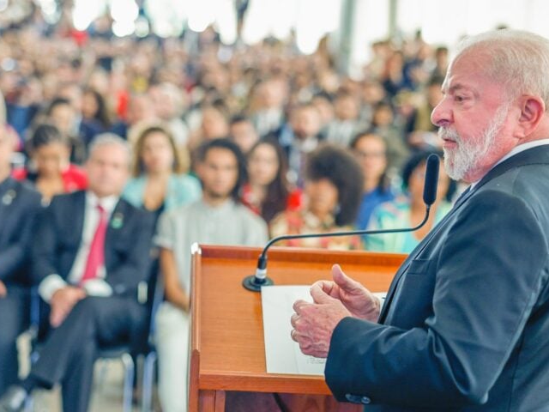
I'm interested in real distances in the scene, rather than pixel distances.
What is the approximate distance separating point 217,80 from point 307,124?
3.54 m

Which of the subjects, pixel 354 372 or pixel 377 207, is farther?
pixel 377 207

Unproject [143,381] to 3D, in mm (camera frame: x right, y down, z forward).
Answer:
(-543, 729, 3238)

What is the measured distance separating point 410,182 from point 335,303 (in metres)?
2.33

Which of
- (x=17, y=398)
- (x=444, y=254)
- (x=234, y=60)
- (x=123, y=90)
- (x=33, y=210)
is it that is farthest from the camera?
(x=234, y=60)

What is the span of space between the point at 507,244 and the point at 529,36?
14.1 inches

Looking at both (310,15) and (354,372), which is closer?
(354,372)

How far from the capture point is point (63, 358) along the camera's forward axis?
278 cm

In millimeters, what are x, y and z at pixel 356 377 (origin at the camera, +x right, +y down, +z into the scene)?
(123, 258, 1190)

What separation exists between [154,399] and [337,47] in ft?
36.4

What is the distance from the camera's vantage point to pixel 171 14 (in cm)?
1898

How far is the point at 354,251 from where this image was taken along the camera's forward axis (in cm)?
177

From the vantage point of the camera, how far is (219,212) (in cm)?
336

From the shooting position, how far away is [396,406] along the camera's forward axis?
4.15 feet

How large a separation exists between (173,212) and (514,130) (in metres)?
2.23

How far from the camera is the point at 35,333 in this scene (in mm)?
3085

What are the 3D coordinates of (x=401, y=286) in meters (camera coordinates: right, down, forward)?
(0.20, 0.13, 1.26)

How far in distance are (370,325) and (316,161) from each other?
236 centimetres

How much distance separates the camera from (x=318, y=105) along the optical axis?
6430 mm

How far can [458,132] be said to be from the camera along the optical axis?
4.16ft

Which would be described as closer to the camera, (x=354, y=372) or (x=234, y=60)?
(x=354, y=372)

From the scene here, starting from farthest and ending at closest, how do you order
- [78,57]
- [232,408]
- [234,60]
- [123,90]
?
[234,60]
[78,57]
[123,90]
[232,408]

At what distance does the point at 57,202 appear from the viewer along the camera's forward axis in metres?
3.28
